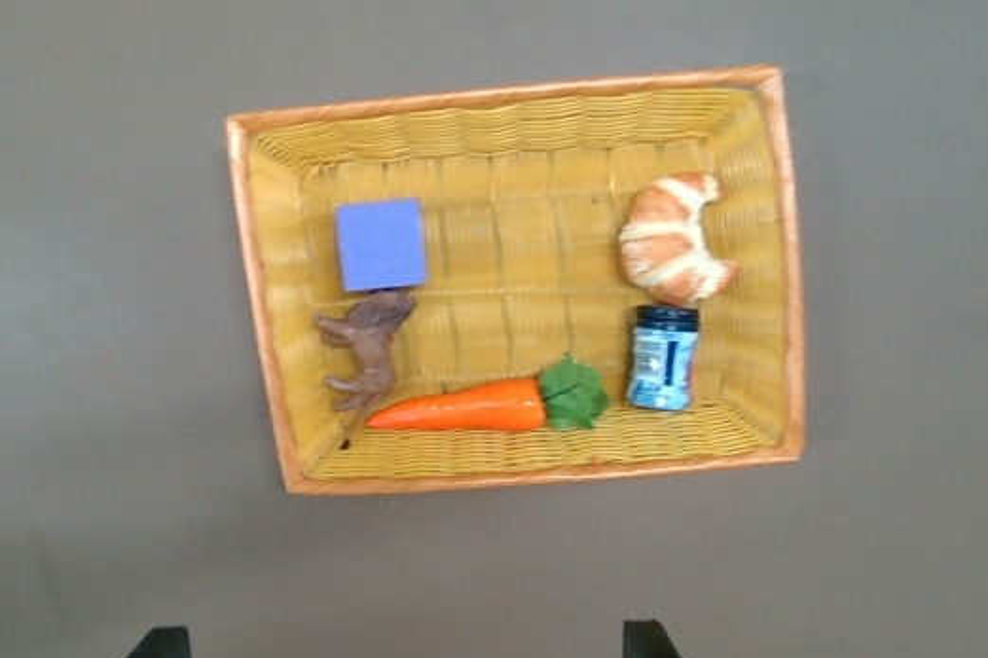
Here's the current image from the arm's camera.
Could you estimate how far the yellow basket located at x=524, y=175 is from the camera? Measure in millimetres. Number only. 577
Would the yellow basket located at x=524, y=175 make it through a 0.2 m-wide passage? no
